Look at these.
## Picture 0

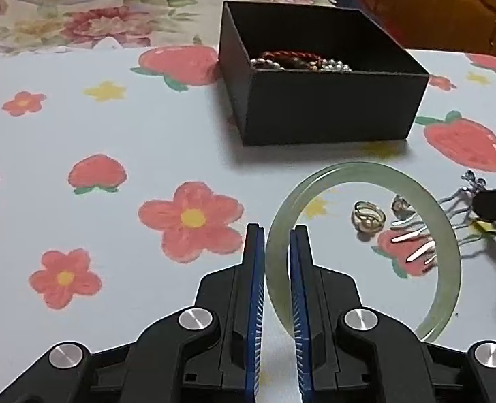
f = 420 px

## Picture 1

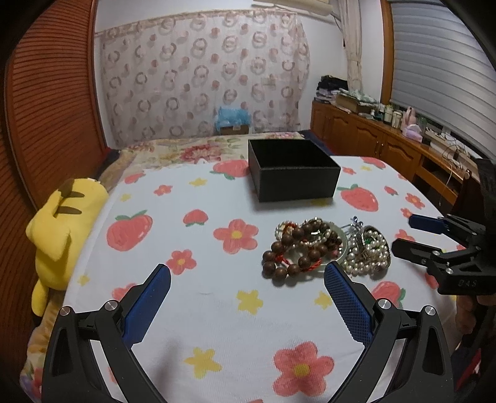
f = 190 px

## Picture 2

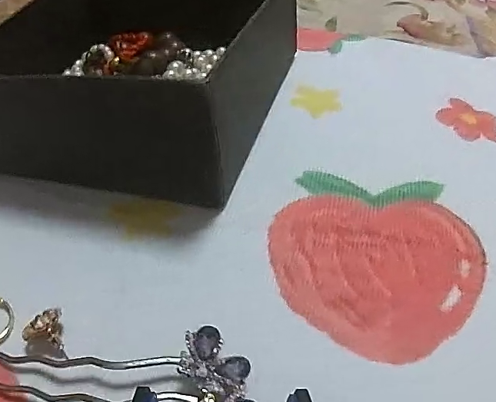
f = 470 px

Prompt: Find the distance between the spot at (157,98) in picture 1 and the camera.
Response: Approximately 159.9 centimeters.

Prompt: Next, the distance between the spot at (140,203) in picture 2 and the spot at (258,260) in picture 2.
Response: It comes to 5.5 centimeters.

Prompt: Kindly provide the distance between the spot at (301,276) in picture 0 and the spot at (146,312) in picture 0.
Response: Looks like 10.4 centimeters.

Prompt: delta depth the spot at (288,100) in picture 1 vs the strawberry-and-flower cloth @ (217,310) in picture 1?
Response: Looks like 172.4 centimeters.

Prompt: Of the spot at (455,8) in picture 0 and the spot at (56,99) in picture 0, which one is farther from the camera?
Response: That's the spot at (455,8) in picture 0.

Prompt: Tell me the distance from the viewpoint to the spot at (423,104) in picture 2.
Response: The depth is 22.5 centimeters.

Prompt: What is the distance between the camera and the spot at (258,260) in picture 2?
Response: Roughly 16.2 centimeters from the viewpoint.

